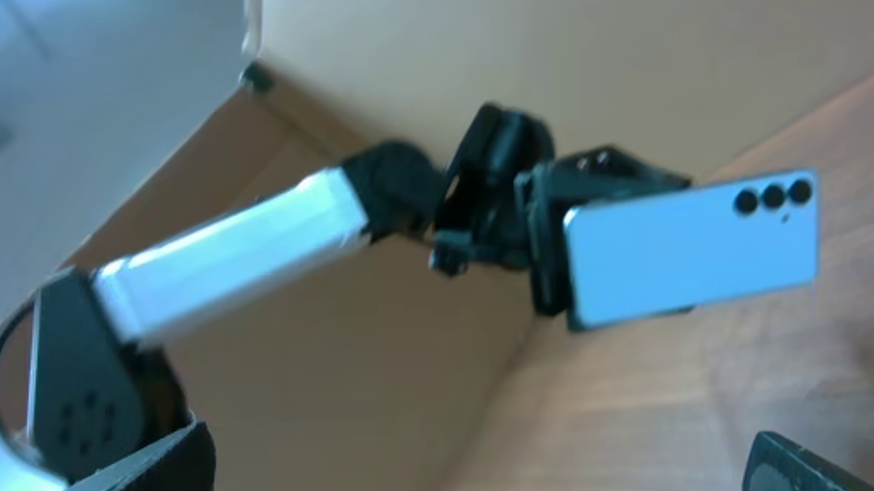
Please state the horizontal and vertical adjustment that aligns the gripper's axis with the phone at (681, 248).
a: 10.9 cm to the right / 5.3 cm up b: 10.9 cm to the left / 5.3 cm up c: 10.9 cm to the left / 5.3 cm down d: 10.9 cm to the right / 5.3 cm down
d
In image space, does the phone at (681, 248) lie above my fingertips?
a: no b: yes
b
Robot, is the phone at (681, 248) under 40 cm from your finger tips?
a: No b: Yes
b
